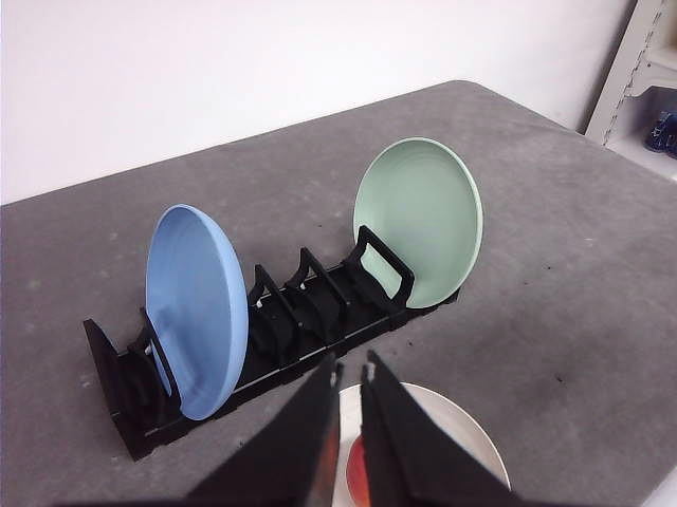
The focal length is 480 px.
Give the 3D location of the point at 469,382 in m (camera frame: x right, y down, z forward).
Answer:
(0.128, 0.143, 0.528)

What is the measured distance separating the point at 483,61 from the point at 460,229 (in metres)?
0.790

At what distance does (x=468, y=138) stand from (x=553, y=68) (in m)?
0.605

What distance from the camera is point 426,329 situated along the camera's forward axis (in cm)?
57.9

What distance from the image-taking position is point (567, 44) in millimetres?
1309

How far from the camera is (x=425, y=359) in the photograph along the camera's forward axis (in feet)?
1.794

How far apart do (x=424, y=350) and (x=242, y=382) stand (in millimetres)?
207

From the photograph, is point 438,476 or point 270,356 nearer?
point 438,476

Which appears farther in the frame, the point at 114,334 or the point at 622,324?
the point at 622,324

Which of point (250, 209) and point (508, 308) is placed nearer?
point (508, 308)

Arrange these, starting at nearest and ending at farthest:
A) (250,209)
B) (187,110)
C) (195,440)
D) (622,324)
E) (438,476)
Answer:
1. (438,476)
2. (195,440)
3. (622,324)
4. (250,209)
5. (187,110)

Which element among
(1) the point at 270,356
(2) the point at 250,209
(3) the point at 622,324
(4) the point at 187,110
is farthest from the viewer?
(4) the point at 187,110

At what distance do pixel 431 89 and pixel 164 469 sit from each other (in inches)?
36.82

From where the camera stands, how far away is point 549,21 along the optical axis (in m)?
1.208

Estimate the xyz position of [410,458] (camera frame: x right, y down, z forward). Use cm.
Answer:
(0.9, 3.3, 7.8)

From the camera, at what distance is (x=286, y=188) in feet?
2.556

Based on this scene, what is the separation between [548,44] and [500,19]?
0.236 metres

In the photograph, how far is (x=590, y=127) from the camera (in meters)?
1.626

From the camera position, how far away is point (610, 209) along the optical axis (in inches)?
30.81

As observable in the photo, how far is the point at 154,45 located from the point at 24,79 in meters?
0.179

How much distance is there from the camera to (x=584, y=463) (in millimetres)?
467

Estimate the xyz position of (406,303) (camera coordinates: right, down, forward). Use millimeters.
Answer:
(64, 60, 565)

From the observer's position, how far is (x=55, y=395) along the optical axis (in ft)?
1.611
